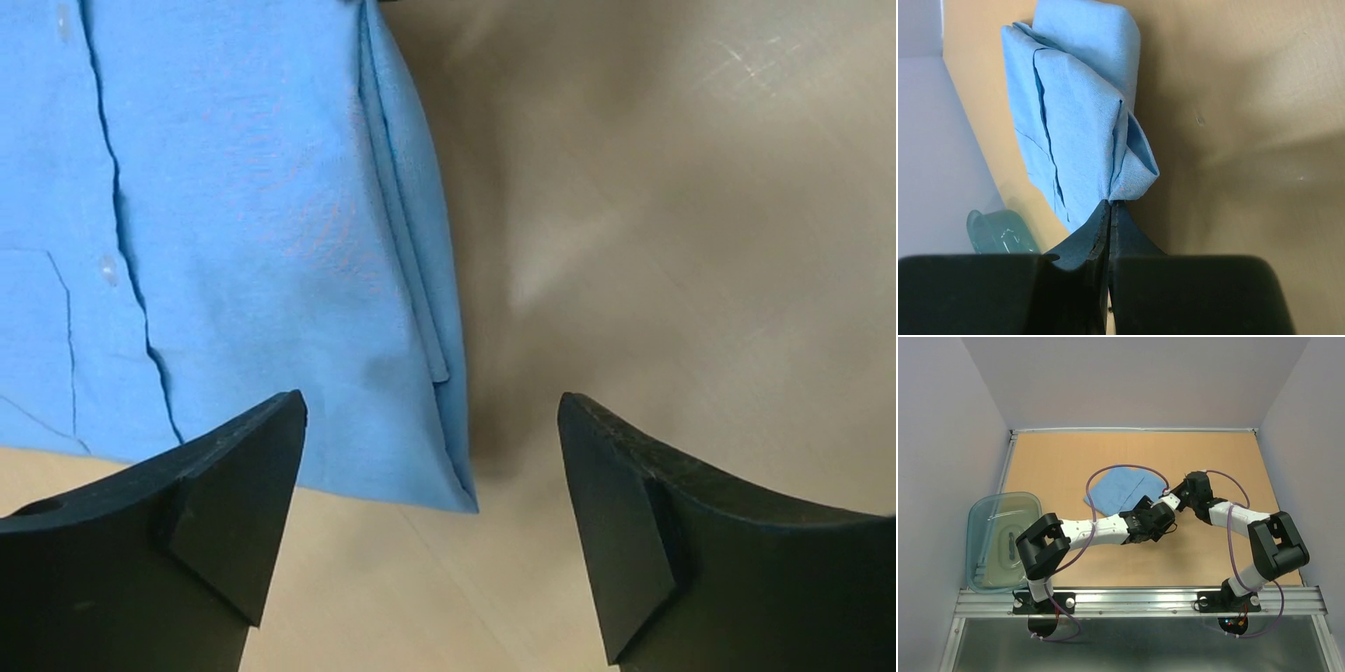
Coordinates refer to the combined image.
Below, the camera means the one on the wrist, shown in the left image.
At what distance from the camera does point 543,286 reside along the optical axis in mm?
201

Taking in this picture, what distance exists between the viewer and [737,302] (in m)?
0.185

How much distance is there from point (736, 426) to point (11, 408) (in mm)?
319

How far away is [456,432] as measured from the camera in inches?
7.67

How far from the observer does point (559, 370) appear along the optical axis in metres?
0.203

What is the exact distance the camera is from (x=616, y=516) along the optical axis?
0.105 m

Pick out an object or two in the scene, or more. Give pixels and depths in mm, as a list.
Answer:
- shirt [239,210]: 183 mm

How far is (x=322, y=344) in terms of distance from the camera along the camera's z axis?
0.190 metres

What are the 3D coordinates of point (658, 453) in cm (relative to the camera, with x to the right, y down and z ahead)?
(3.7, 2.0, 9.8)

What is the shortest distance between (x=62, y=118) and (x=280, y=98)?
100mm

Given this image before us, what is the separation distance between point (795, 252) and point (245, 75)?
0.187 meters

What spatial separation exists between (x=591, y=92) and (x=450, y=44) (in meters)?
0.055

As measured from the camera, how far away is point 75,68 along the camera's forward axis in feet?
0.642

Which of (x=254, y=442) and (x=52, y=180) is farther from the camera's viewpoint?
(x=52, y=180)

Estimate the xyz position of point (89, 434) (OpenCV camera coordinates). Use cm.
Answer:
(-16.1, 4.0, 24.1)

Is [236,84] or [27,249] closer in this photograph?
[236,84]

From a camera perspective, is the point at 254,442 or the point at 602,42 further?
the point at 602,42

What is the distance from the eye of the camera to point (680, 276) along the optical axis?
189 millimetres
